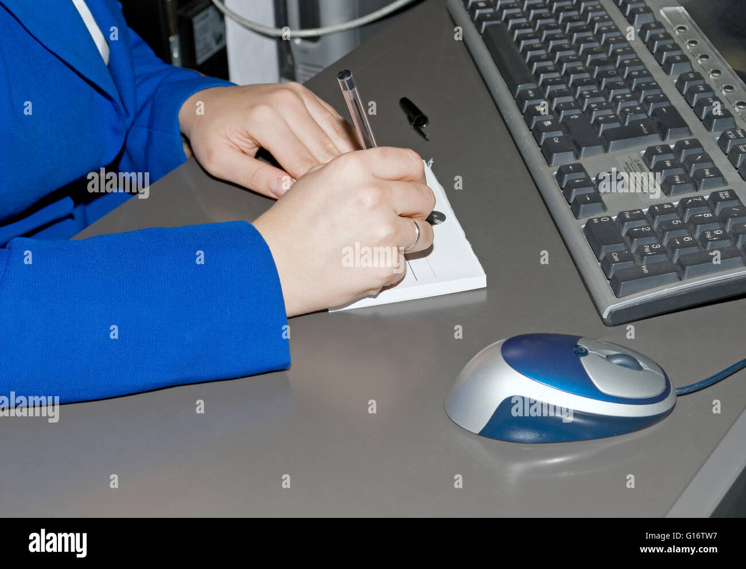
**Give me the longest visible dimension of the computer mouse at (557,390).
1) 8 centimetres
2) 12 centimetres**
2) 12 centimetres

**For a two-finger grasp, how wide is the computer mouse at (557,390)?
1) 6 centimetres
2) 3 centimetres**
1) 6 centimetres

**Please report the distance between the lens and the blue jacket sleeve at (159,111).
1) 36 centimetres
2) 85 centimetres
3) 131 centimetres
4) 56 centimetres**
2) 85 centimetres

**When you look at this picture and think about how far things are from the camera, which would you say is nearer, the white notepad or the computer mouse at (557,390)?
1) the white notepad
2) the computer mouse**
2) the computer mouse

